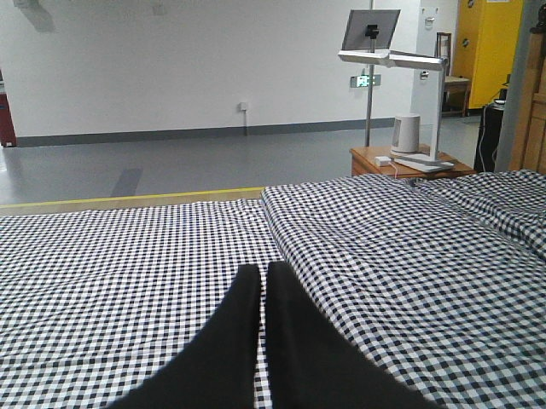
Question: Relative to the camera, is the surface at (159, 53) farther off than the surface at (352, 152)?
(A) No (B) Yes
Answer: (B) Yes

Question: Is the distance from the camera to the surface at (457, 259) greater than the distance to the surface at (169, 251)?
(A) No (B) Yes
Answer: (A) No

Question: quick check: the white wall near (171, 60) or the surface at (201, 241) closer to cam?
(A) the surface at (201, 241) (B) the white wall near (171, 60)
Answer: (A) the surface at (201, 241)

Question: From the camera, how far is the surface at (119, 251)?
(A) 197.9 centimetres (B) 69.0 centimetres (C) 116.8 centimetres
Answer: (C) 116.8 centimetres

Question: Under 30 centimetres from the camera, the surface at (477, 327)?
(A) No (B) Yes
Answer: (A) No

